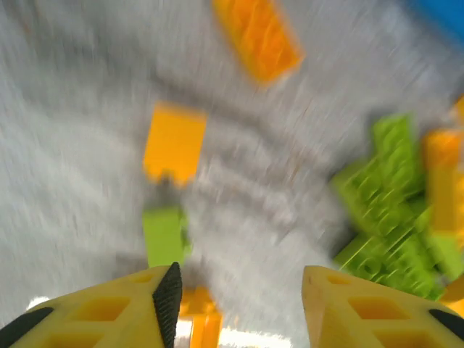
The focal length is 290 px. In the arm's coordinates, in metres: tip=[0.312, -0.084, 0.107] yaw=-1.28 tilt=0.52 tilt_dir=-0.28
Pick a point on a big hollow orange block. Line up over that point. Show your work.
Big hollow orange block: at (172, 150)
Where the gripper would land: (195, 224)
Error right in the picture ≈ -0.015 m
Error up in the picture ≈ 0.048 m
Picture right, in the arm's axes = (cos(yaw), sin(yaw)) = (cos(-1.28), sin(-1.28)) = (0.287, -0.958)
Picture up, in the arm's axes = (-sin(yaw), cos(yaw)) = (0.958, 0.287)
Move = error right × picture right + error up × picture up = -0.015 × (0.287, -0.958) + 0.048 × (0.958, 0.287) = (0.042, 0.028) m
Target = tip + move = (0.312, -0.084) + (0.042, 0.028) = (0.354, -0.056) m
Distance to move = √(0.042² + 0.028²) = 0.050 m
Already lined up (within 0.02 m)? 0.050 ≥ 0.02, so no
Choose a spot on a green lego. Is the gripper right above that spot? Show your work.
Green lego: at (402, 170)
Where the gripper would land: (195, 224)
Error right in the picture ≈ 0.159 m
Error up in the picture ≈ 0.036 m
Picture right, in the arm's axes = (cos(yaw), sin(yaw)) = (cos(-1.28), sin(-1.28)) = (0.287, -0.958)
Picture up, in the arm's axes = (-sin(yaw), cos(yaw)) = (0.958, 0.287)
Move = error right × picture right + error up × picture up = 0.159 × (0.287, -0.958) + 0.036 × (0.958, 0.287) = (0.080, -0.142) m
Target = tip + move = (0.312, -0.084) + (0.080, -0.142) = (0.392, -0.226) m
Distance to move = √(0.080² + (-0.142)²) = 0.163 m
Lined up (within 0.02 m)? 0.163 ≥ 0.02, so no
